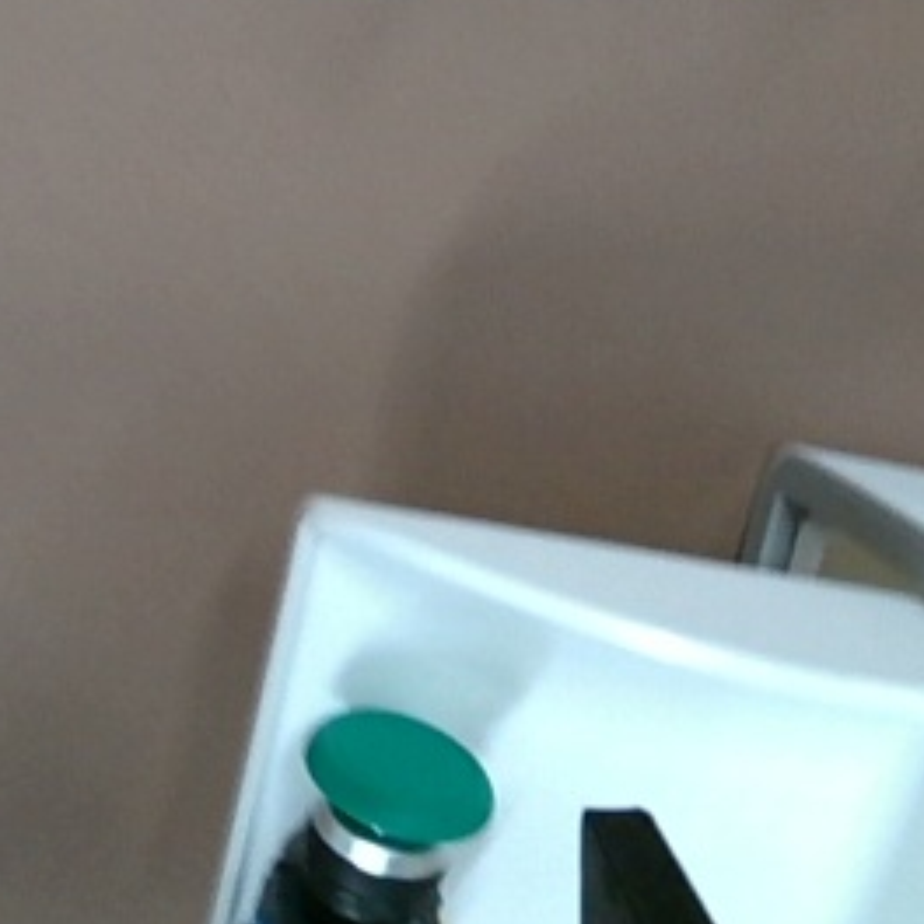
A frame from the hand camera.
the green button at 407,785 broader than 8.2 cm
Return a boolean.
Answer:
false
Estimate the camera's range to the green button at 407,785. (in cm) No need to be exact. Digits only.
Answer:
25
